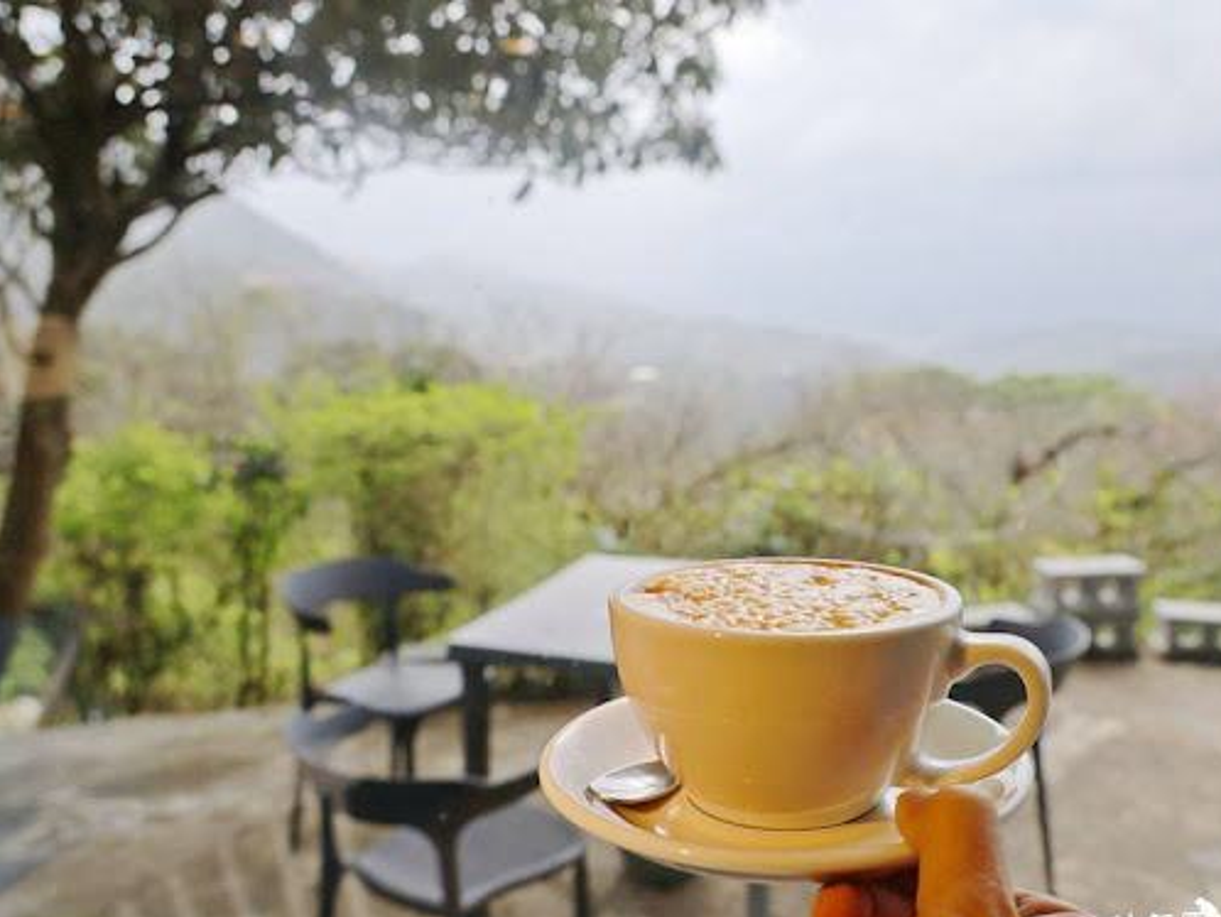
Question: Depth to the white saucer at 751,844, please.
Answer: 34.8 cm.

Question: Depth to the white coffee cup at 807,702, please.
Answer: 33.3 cm.

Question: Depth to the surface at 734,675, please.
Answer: 33.2 cm.

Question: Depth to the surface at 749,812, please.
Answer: 35.6 cm.

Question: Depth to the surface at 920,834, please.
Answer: 35.1 cm.

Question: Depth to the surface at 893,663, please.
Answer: 33.9 cm.

